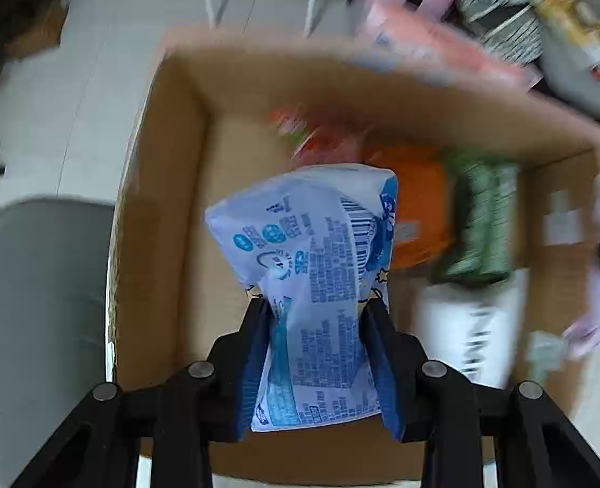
- camera proximity the spot at x=497, y=353 vs the blue packet near x=317, y=285: the blue packet near x=317, y=285
- nearer of the spot at x=554, y=254 and the spot at x=240, y=482: the spot at x=554, y=254
- the spot at x=411, y=345 z-depth: 3.4 inches
- farther from viewpoint the spot at x=169, y=20 vs the spot at x=569, y=302: the spot at x=169, y=20
- the spot at x=284, y=387 depth: 4.2 inches
- real distance the blue packet near x=317, y=285 to the spot at x=554, y=254: 10.4 inches
